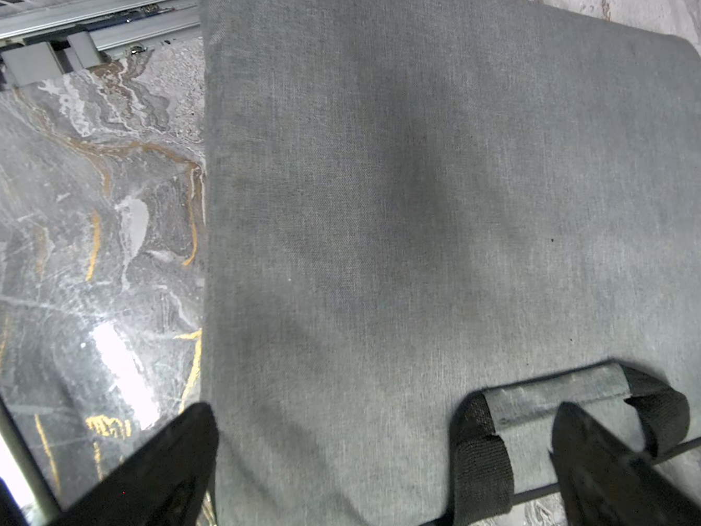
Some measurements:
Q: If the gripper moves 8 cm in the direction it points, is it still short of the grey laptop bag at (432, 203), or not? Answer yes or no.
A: yes
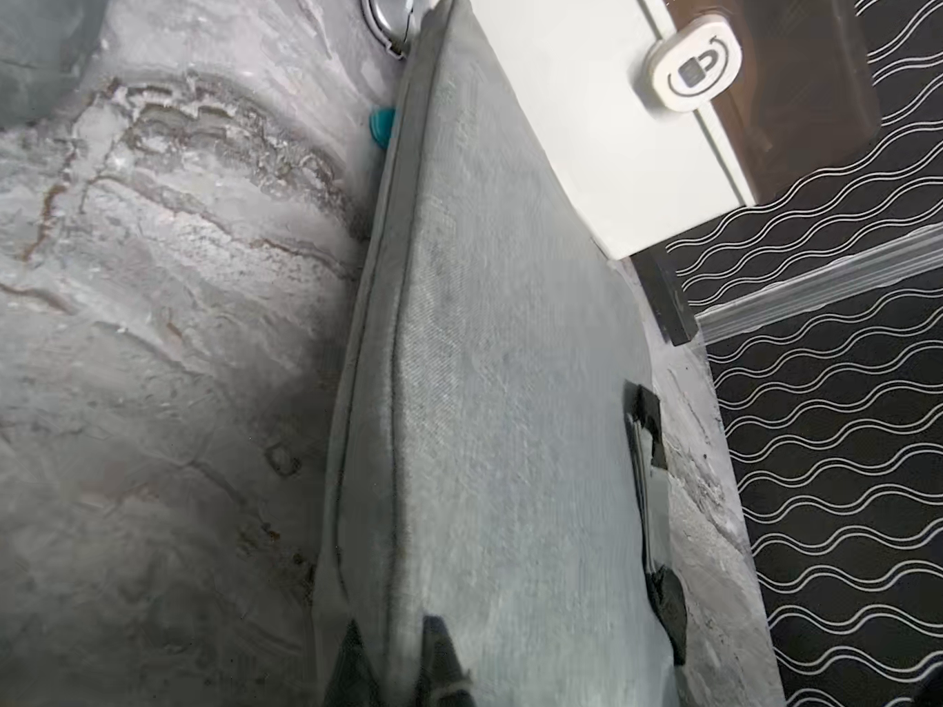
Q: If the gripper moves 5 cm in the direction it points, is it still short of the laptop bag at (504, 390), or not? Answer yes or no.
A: yes
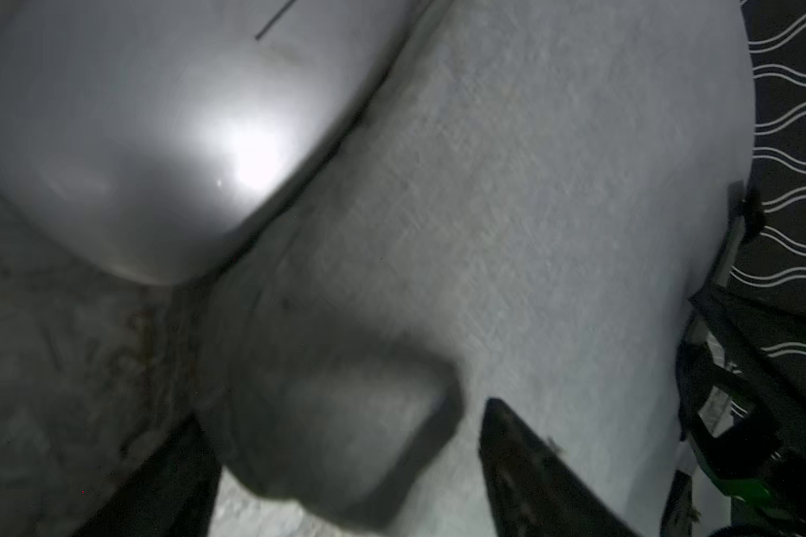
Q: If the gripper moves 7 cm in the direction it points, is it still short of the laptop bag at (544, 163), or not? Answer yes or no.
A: no
